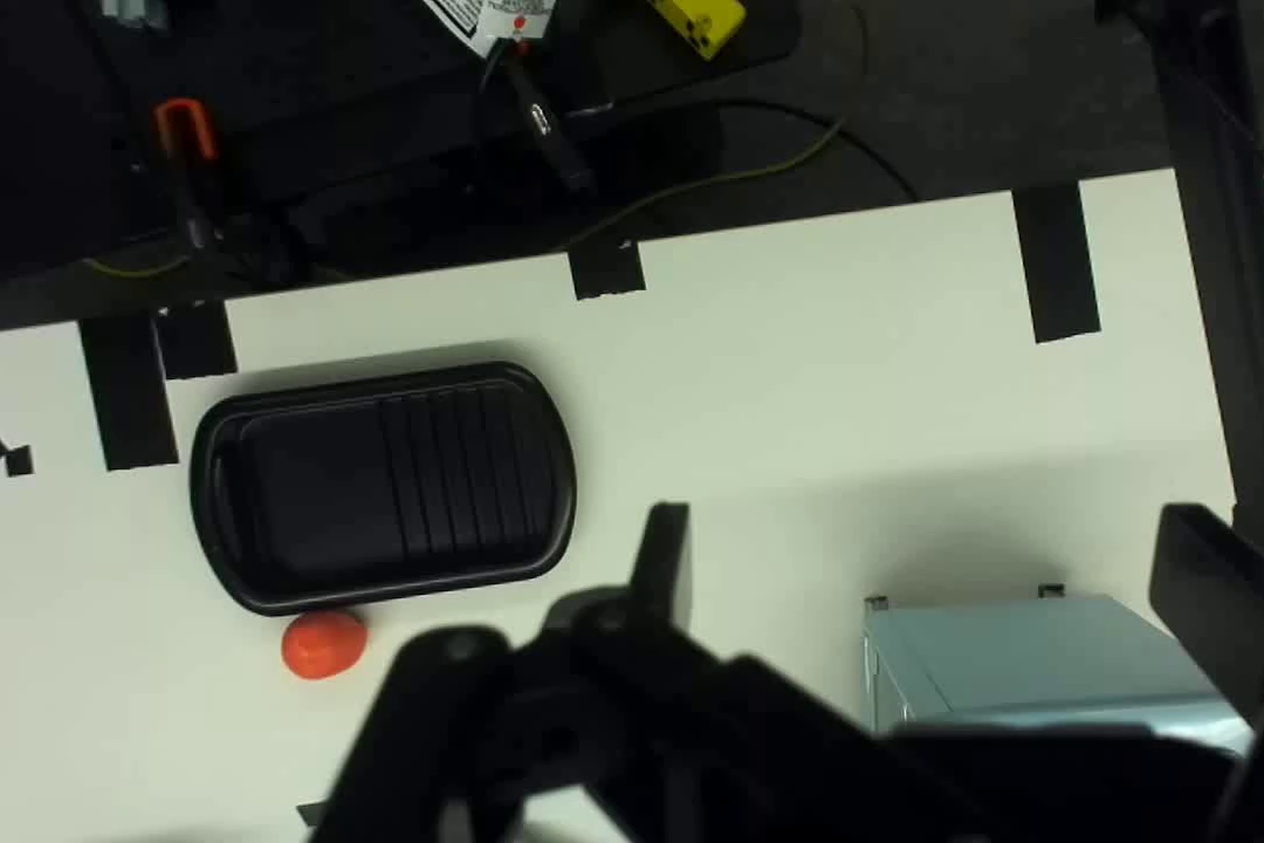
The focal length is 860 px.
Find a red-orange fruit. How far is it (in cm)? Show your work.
Pixel: (324, 644)
Endpoints: (323, 610), (328, 679)
Size in the image = sqrt((328 - 323)^2 + (679 - 610)^2) = 69 px
Physical size ≈ 4.7 cm
Depth = focal length * physical size / size in the image = 860 * 4.7 / 69 = 58.6 cm
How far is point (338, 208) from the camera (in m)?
1.242
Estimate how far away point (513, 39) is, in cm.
56.8
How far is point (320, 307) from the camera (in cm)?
60.9
